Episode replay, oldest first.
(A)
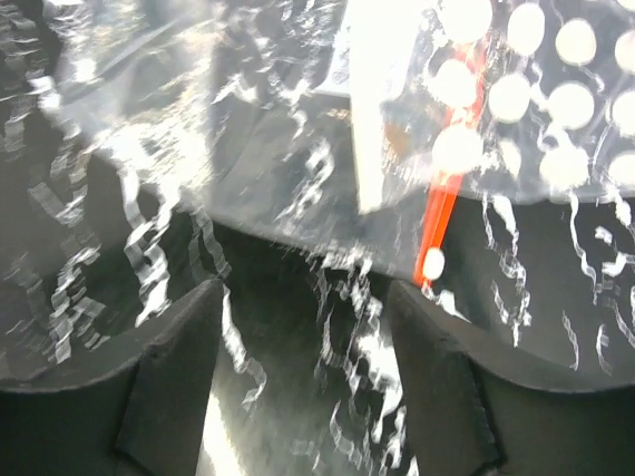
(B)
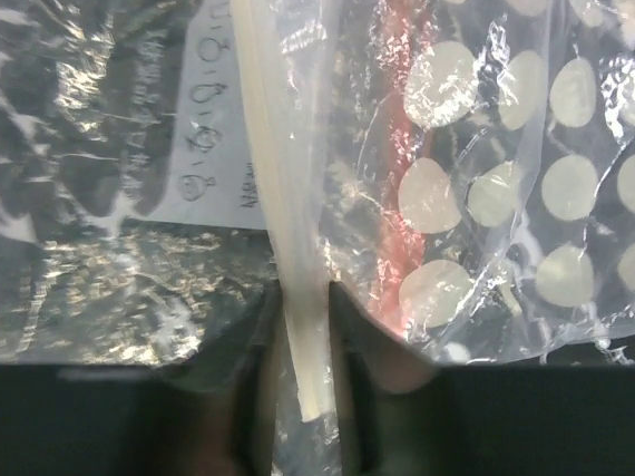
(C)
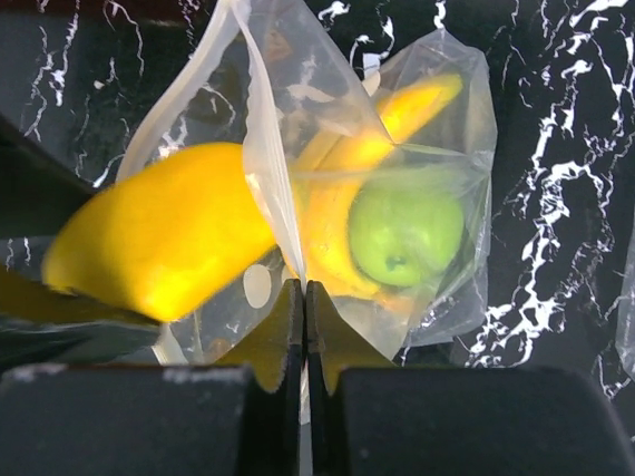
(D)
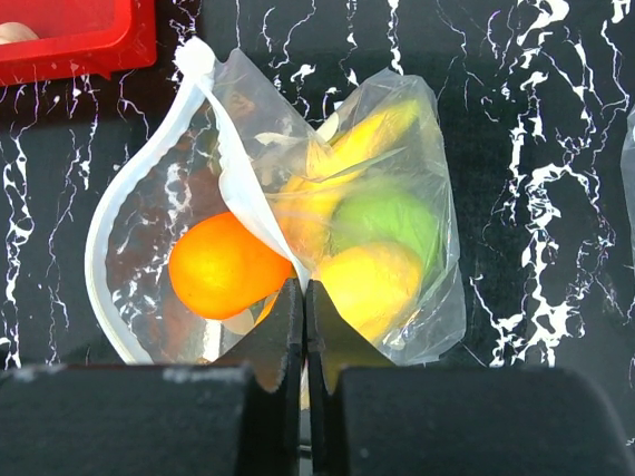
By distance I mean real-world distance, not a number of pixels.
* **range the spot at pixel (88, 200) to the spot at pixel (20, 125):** 0.102 m
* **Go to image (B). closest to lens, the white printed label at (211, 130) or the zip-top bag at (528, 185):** the white printed label
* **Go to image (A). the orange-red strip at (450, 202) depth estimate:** 0.284 m
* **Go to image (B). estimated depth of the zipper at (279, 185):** 0.169 m
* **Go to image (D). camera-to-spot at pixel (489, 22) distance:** 0.358 m
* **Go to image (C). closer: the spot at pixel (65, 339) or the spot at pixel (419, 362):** the spot at pixel (65, 339)
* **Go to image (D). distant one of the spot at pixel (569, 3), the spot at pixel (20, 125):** the spot at pixel (20, 125)
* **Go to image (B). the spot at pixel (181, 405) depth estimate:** 0.042 m
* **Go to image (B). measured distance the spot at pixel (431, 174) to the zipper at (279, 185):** 0.064 m
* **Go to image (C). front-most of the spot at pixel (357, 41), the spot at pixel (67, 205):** the spot at pixel (67, 205)
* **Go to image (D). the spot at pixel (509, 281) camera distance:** 0.352 m
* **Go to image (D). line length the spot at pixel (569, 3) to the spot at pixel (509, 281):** 0.230 m
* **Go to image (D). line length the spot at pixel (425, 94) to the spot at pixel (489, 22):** 0.080 m
